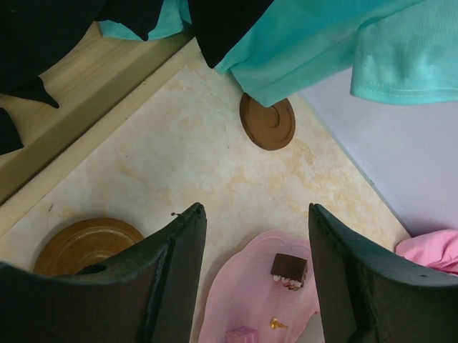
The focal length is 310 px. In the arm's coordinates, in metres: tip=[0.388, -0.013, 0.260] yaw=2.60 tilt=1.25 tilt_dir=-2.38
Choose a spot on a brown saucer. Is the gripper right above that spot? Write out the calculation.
Brown saucer: pixel (99, 237)
Going straight down, the gripper lands at: (118, 237)
Offset right in the picture ≈ -0.018 m
Offset up in the picture ≈ -0.001 m
Picture right, in the arm's axes = (cos(yaw), sin(yaw)) = (cos(2.60), sin(2.60)) = (-0.857, 0.516)
Picture up, in the arm's axes = (-sin(yaw), cos(yaw)) = (-0.516, -0.857)
Move = offset right × picture right + offset up × picture up = -0.018 × (-0.857, 0.516) + (-0.001) × (-0.516, -0.857) = (0.016, -0.008) m
New position = tip + move = (0.388, -0.013) + (0.016, -0.008) = (0.404, -0.021) m
Distance to move = √(0.016² + (-0.008)²) = 0.018 m
Lined up (within 0.02 m)? 0.018 < 0.02, so yes
